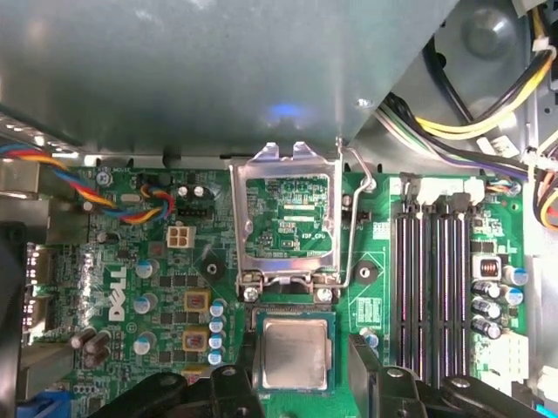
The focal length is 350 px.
> How far from the camera would you say the cpu at (295, 352) is? Roughly is fine.
160 mm
> Which is the far one, the point at (317, 107) or the motherboard at (166, 279)?
the motherboard at (166, 279)
> camera to the point at (31, 374) longer than camera to the point at (90, 244)? (Y/N)
N
> What distance is the point at (200, 299) from the camera at? Roughly is fine.
162 mm
> Could you estimate how far the point at (534, 265) is from the camera? Roughly is fine.
184 mm
> Who's closer to the camera, the point at (360, 292) or the point at (13, 353)?
the point at (13, 353)
> In three-dimensional space, how far apart are the motherboard at (166, 279) and the cpu at (295, 352)? Roughly is fine.
70 mm
